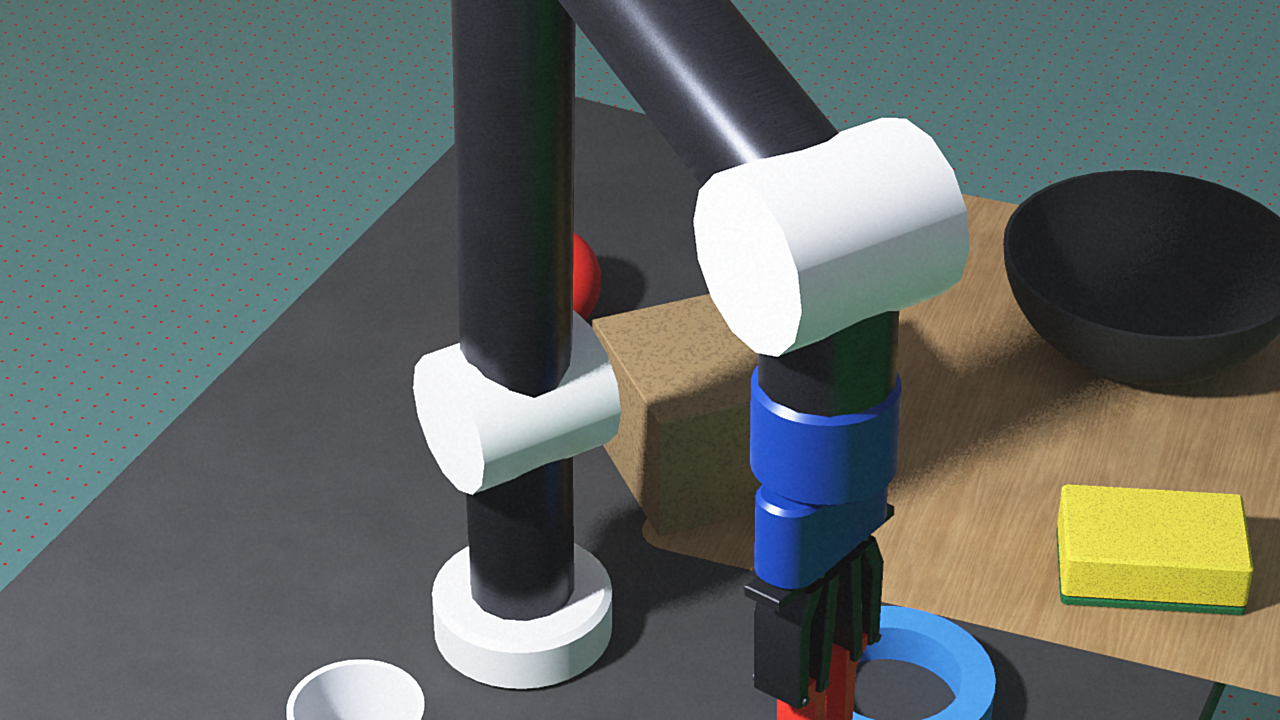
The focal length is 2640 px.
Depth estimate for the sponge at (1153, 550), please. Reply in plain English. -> The sponge at (1153, 550) lies at roughly 1.5 metres from the camera.
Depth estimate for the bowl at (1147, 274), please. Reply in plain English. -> The bowl at (1147, 274) lies at roughly 1.8 metres from the camera.
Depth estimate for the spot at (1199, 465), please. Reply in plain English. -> The spot at (1199, 465) lies at roughly 1.6 metres from the camera.
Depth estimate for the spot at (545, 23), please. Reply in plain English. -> The spot at (545, 23) lies at roughly 1.2 metres from the camera.
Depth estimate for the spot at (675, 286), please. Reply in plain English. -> The spot at (675, 286) lies at roughly 1.8 metres from the camera.
